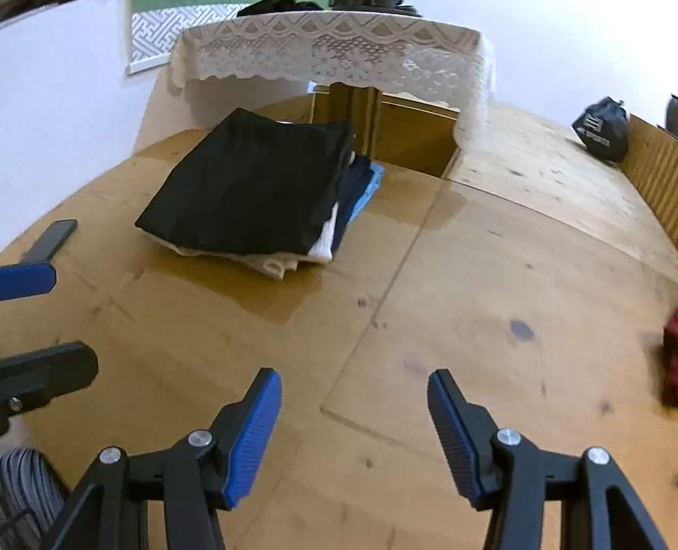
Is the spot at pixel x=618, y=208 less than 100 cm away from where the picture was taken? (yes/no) Yes
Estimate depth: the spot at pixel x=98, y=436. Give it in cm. 20.3 cm
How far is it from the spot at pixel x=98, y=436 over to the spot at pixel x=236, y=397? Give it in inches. 5.7 in
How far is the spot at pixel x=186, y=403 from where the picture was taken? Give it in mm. 244 mm
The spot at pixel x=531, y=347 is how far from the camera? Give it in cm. 30.0 cm
